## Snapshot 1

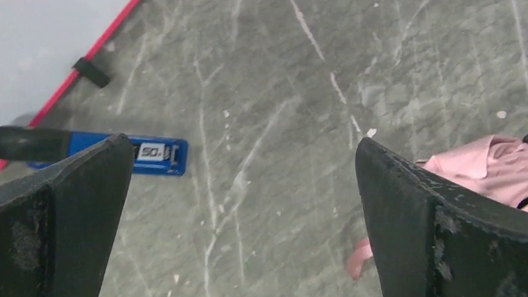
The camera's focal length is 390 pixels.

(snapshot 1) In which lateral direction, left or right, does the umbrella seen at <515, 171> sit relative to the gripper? Right.
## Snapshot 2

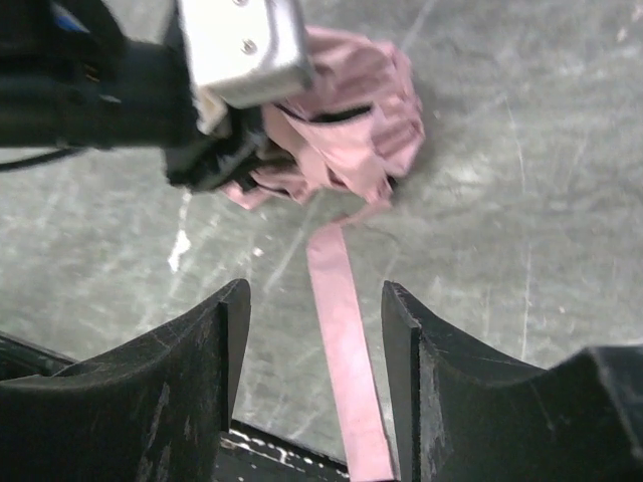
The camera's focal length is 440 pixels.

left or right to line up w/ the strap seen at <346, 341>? Right.
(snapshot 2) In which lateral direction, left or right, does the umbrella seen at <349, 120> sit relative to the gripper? Right.
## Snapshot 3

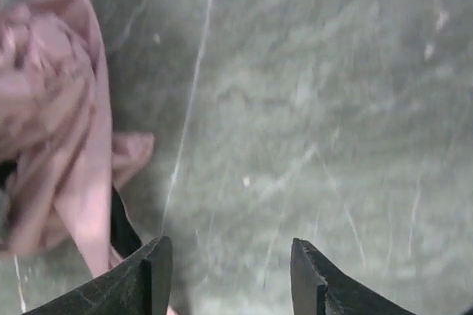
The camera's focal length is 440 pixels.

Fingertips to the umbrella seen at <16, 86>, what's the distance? Approximately 14.0 centimetres.
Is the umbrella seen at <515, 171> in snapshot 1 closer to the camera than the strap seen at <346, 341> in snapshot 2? Yes.
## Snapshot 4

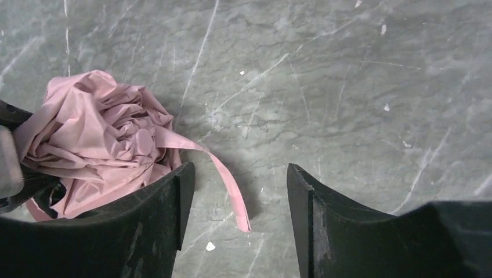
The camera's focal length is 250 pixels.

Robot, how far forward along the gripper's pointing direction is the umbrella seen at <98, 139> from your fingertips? Approximately 4.1 centimetres.
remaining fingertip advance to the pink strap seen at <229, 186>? Approximately 3.6 centimetres.
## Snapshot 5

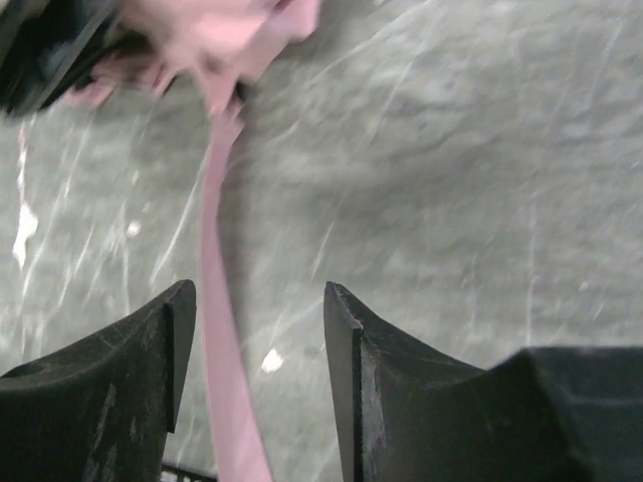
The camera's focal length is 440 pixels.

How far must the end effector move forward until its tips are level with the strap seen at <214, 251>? Approximately 6.3 centimetres.
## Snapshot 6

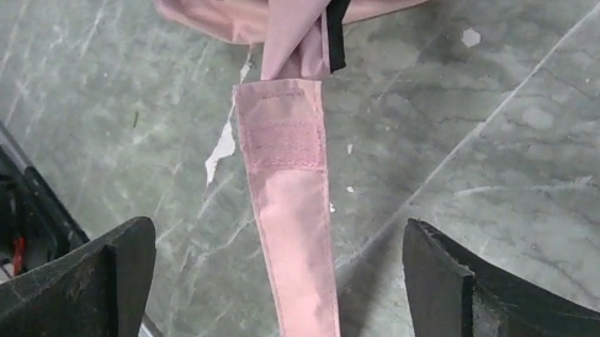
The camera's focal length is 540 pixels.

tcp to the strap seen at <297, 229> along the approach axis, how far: Approximately 2.9 centimetres.
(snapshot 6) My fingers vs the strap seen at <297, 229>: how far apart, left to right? Right by 0.5 centimetres.
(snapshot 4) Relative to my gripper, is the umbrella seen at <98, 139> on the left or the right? Left.
